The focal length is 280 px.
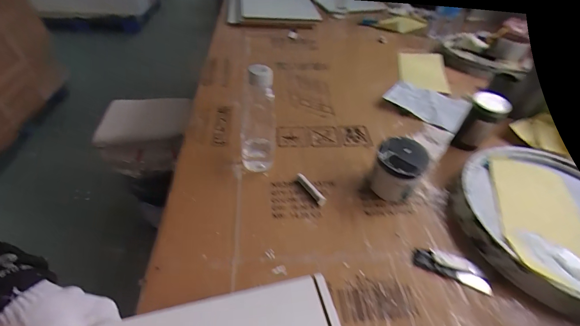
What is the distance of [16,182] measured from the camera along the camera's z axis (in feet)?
3.981

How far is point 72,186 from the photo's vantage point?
49.05 inches

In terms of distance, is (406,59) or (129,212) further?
(129,212)

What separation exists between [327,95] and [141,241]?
110.4 centimetres

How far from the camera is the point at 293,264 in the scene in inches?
15.44

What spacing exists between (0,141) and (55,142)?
194 mm

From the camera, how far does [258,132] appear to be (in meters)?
0.518

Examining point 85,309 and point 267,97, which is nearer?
point 85,309

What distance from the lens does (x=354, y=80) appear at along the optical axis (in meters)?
0.695

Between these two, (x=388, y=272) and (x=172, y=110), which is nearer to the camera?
(x=388, y=272)

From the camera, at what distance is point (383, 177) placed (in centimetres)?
45.9

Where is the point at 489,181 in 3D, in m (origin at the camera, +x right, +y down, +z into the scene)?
(0.343, 0.033, 0.485)

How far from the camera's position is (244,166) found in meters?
0.505

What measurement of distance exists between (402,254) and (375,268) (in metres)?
0.051

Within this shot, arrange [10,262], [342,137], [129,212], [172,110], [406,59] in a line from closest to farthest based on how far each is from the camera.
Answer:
[10,262]
[342,137]
[406,59]
[172,110]
[129,212]

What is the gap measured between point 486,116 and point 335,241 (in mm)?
360

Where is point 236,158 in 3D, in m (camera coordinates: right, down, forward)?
(-0.099, -0.008, 0.518)

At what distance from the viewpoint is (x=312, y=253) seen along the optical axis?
40.4cm

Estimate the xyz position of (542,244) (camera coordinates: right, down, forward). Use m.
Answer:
(0.359, 0.116, 0.401)

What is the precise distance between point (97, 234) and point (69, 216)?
14.3 cm

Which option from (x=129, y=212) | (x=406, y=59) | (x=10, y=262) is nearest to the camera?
(x=10, y=262)

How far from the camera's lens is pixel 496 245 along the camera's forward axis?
38.9cm

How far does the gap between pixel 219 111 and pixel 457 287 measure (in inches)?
20.65
